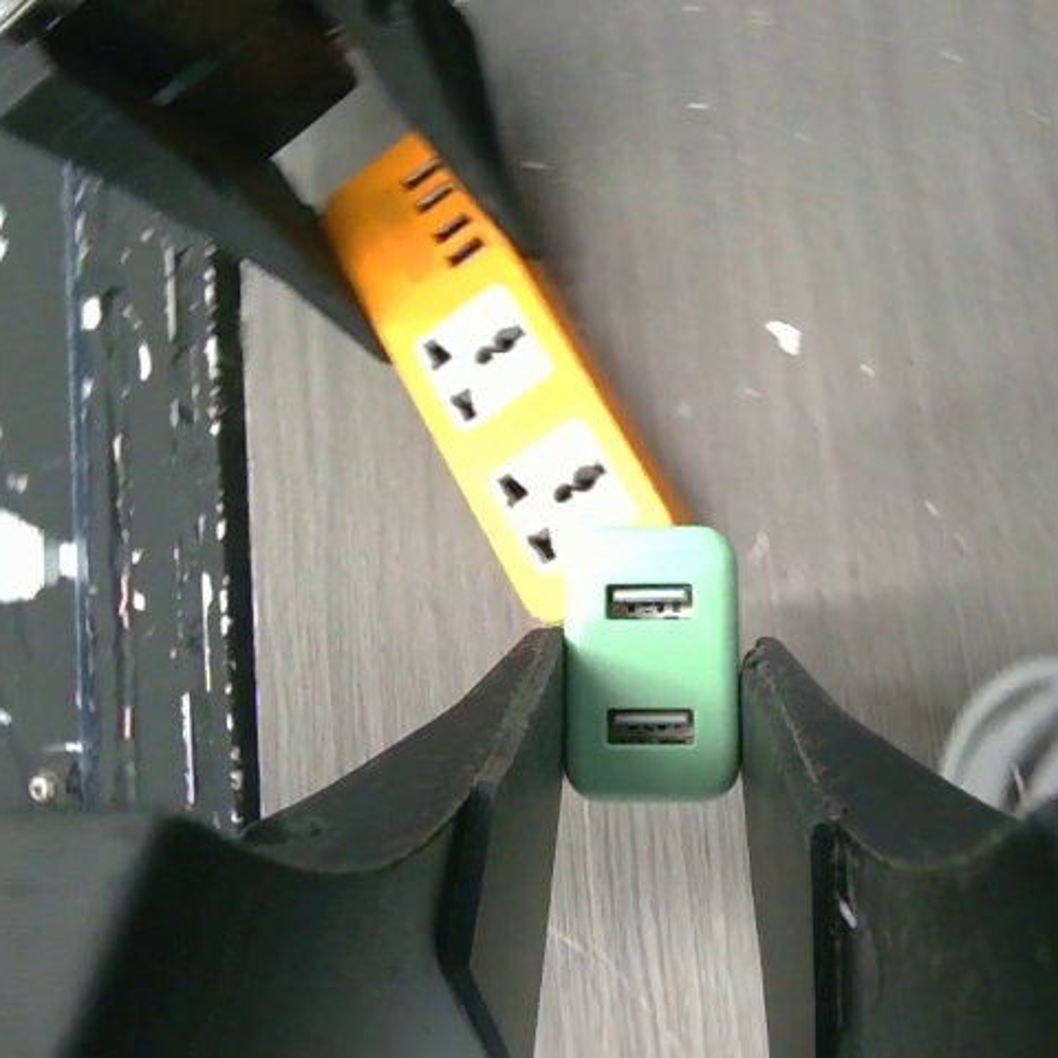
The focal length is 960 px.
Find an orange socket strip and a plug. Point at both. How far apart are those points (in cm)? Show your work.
Orange socket strip: at (554, 472), depth ~ 26.8 cm
Plug: at (651, 578), depth ~ 13.9 cm
Gap in the image plane ~ 3.8 cm
Depth gap = 26.8 - 13.9 = 12.9 cm
Straight-line distance = sqrt(gap in the image plane**2 + depth gap**2) = sqrt(3.8**2 + 12.9**2) = 13.4 cm
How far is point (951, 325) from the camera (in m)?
0.27
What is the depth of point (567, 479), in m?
0.27
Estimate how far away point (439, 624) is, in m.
0.31
